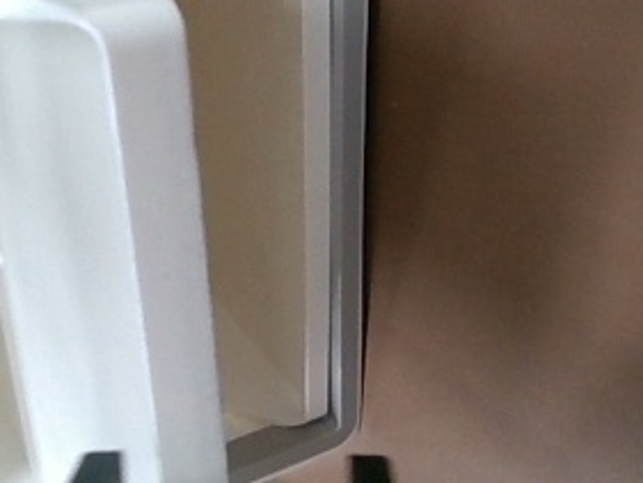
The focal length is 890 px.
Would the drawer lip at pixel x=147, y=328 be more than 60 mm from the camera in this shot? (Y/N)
Y.
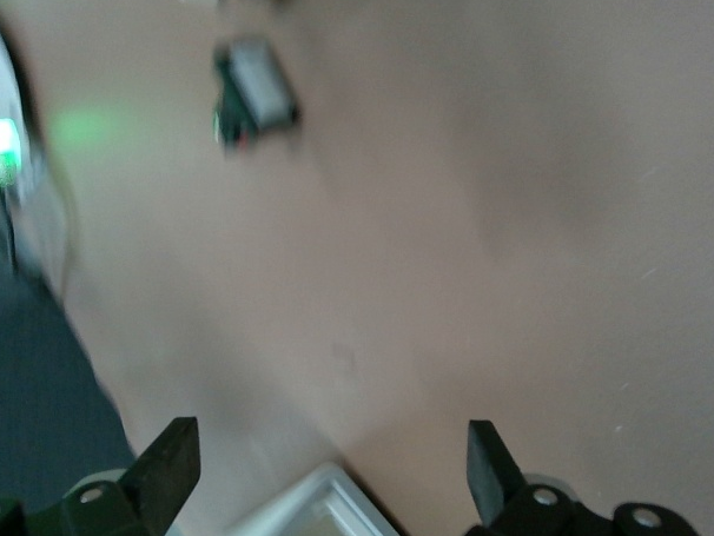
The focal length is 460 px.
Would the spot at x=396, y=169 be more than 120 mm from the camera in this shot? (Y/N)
Y.
